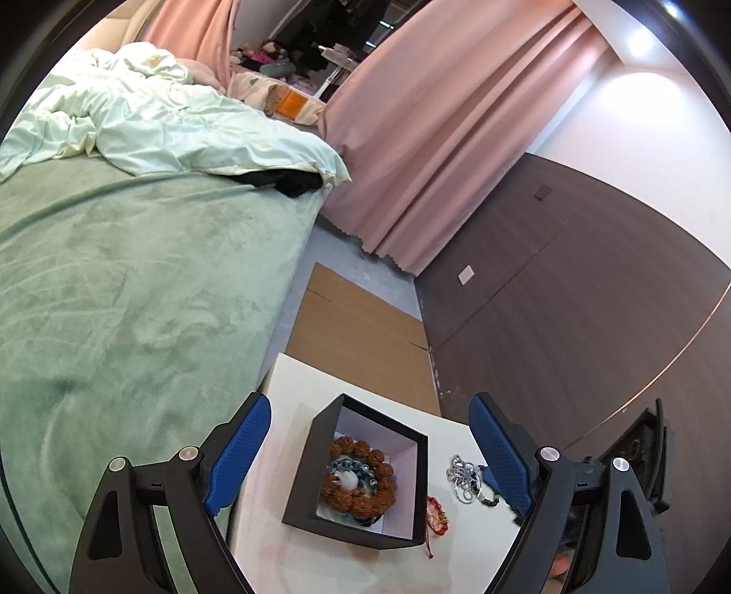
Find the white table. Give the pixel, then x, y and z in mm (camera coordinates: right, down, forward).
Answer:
[292, 388], at (-76, 72, 272)

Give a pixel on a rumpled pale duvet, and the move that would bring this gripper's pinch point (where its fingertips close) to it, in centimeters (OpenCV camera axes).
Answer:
(173, 123), offset (-42.7, -46.3, 26.5)

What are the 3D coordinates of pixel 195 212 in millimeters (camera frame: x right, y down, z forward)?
(-264, -161, 352)

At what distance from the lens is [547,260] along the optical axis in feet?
3.04

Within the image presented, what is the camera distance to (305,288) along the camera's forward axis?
1.13 metres

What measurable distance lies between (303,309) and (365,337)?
27.9 cm

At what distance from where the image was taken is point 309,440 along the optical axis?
0.23 meters

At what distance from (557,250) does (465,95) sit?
894mm

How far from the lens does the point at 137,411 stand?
0.512 ft

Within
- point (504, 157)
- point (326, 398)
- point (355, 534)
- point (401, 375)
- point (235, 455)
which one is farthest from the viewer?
point (504, 157)

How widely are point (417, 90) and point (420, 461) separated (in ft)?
4.95

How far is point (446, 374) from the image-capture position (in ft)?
3.83

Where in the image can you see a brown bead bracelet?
(383, 490)

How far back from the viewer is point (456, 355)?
117.0cm

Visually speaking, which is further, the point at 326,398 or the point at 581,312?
the point at 581,312

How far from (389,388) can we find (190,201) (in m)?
0.87

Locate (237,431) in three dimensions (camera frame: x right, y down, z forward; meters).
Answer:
(-0.044, 0.039, 0.083)

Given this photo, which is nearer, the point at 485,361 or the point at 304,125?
the point at 485,361

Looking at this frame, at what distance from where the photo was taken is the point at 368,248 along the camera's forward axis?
5.237 feet

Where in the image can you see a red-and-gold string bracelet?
(437,513)

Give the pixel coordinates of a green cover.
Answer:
[114, 297]

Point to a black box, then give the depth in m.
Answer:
(301, 475), 0.198 m

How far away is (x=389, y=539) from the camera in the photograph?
0.532ft
